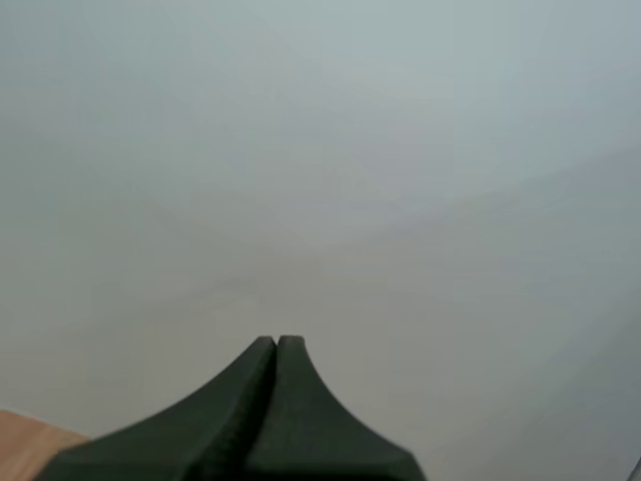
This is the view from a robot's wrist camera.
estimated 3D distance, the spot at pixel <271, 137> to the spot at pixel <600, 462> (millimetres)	520
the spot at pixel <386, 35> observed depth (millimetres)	374
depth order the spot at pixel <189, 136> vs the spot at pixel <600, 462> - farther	spot at pixel <600, 462>
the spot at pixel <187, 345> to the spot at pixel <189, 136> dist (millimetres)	225
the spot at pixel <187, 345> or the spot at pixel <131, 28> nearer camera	spot at pixel <131, 28>
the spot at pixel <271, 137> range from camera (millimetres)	393
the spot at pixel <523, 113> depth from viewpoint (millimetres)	387
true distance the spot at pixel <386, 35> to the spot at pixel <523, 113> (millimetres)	153
